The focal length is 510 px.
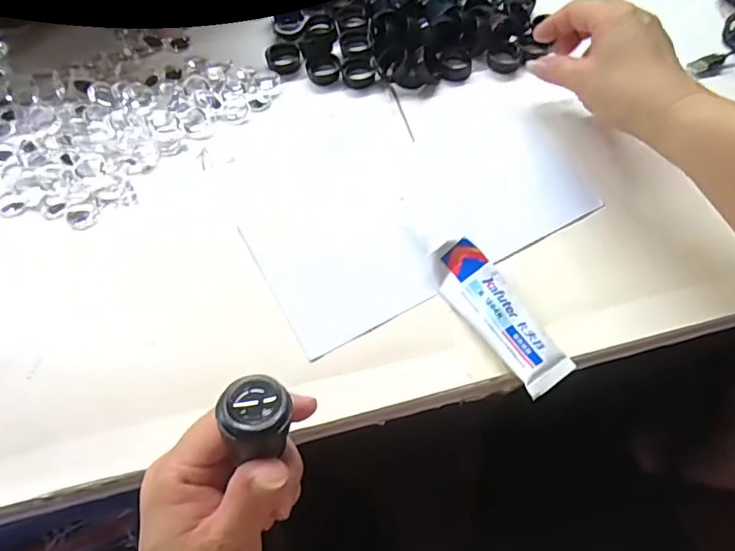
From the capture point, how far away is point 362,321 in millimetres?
326

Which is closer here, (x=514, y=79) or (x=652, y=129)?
(x=652, y=129)

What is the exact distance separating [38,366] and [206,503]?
0.532 ft

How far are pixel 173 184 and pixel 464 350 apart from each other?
240 millimetres

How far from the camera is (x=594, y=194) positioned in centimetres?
36.9

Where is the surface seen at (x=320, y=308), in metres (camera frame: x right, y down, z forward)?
(-0.030, 0.021, 0.328)

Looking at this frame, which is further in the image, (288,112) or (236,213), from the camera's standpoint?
(288,112)

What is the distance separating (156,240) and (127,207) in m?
0.04

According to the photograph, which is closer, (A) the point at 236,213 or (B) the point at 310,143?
(A) the point at 236,213

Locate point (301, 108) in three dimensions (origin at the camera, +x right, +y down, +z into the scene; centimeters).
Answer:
(-5.3, -13.6, 41.4)

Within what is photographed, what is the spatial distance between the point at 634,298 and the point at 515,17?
0.859ft

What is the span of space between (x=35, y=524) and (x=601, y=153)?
0.64 metres

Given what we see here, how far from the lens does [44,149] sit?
0.38 m

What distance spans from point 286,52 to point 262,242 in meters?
0.19

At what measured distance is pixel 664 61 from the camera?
32.0 centimetres

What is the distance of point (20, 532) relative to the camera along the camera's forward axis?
51.9 centimetres

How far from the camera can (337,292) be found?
33.4cm

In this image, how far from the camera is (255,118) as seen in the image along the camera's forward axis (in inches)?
16.00

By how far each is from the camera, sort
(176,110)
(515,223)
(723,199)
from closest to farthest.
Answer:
(723,199) → (515,223) → (176,110)

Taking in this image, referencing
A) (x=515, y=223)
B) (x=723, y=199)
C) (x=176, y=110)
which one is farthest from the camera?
(x=176, y=110)

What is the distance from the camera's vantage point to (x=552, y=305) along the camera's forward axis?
377mm

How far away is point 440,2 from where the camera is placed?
443 mm

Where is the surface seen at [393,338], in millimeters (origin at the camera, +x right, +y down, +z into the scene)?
(16, 40, 323)
